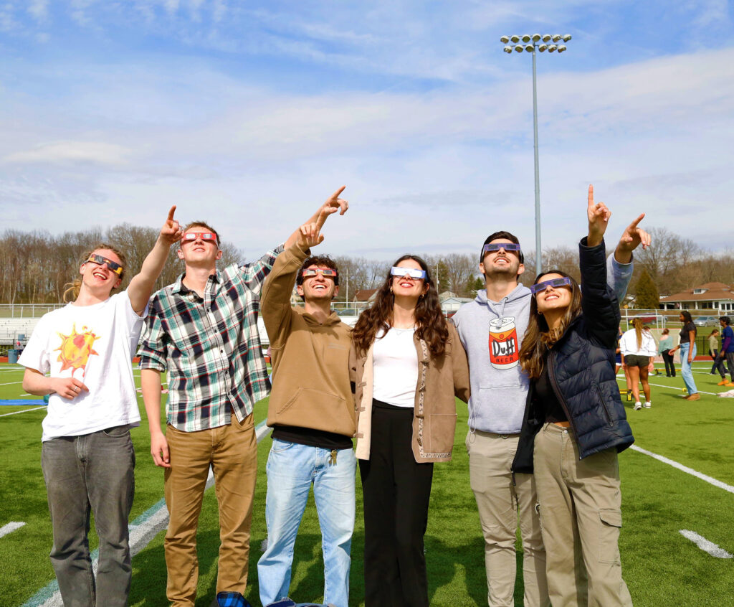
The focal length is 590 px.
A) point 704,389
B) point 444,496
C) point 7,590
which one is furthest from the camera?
point 704,389

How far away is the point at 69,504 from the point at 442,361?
212 cm

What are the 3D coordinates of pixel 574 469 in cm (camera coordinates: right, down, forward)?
(108, 87, 308)

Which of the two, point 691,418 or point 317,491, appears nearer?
point 317,491

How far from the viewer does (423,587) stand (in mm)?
3248

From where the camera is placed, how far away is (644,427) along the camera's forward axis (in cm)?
998

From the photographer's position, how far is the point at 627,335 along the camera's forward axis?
12055mm

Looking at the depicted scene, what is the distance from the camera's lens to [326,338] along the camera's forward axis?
348 centimetres

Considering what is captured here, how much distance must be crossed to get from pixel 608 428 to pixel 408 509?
3.72 ft

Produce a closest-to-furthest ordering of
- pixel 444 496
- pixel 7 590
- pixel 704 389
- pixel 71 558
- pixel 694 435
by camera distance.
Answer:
pixel 71 558, pixel 7 590, pixel 444 496, pixel 694 435, pixel 704 389

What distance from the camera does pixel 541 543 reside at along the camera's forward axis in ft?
11.1

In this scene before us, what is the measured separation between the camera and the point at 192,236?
11.4 ft

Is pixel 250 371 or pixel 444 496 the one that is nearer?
pixel 250 371

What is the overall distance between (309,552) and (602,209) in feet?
11.0

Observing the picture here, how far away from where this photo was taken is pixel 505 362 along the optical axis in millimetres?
3461

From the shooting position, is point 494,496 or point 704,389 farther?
point 704,389

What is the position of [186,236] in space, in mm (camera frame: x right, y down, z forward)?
(-1060, -394, 3469)

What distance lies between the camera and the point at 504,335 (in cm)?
349

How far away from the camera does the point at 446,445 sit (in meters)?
3.29

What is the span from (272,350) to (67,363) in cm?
109

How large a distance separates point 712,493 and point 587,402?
162 inches

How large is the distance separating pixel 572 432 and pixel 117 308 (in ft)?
8.38

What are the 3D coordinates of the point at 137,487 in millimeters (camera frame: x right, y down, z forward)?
(-2492, 1995, 6398)
